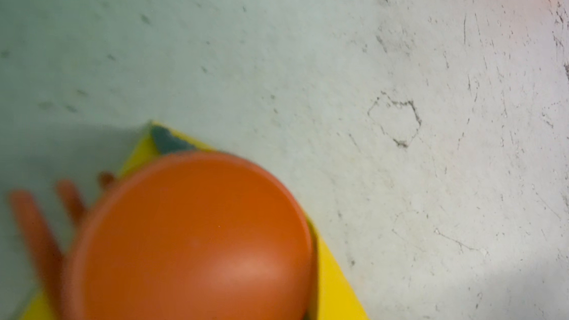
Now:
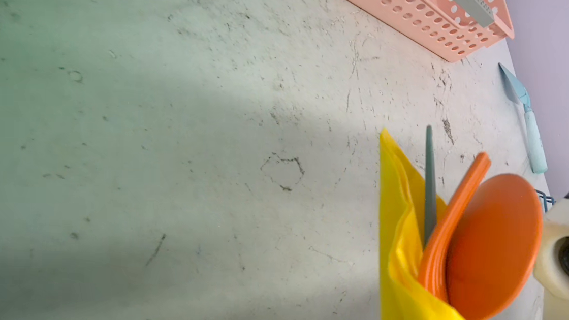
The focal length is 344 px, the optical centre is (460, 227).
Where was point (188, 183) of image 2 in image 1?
[271, 130]
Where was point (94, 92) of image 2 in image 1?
out of view
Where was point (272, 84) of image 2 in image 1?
out of view
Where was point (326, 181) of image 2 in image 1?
[448, 135]
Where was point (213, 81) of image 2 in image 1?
out of view
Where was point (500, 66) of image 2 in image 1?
out of view
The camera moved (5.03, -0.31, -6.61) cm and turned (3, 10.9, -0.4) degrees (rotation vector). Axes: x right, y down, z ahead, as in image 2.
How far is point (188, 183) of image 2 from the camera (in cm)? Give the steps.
In image 1: (271, 130)
Lens distortion: small, but non-square pixels can throw off triangulation
Depth by eye: about 15.2 cm
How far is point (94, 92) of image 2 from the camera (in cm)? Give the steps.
In image 1: out of view, so can't triangulate
Depth by eye: about 13.3 cm
